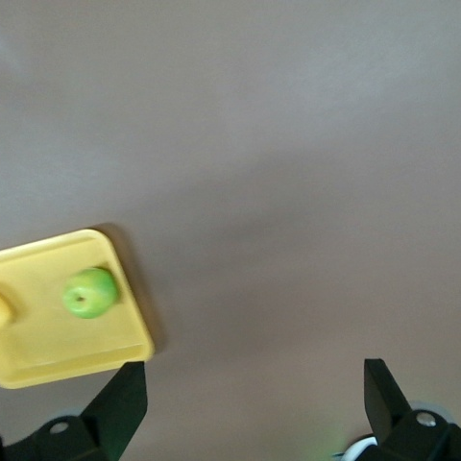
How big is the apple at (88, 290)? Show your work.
True size ≈ 7.5 cm
Edges: (80, 273), (100, 314)
Size in the image = √((100 − 80)² + (314 − 273)²) = 46 px
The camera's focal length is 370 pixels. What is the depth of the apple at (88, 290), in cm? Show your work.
Depth = focal length × true size ÷ size in the image = 370 × 7.5 ÷ 46 = 60.3 cm
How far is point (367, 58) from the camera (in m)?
0.53
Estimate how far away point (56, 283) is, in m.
0.67
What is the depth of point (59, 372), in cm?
69.9
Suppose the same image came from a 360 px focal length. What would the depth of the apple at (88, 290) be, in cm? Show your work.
Depth = focal length × true size ÷ size in the image = 360 × 7.5 ÷ 46 = 58.7 cm
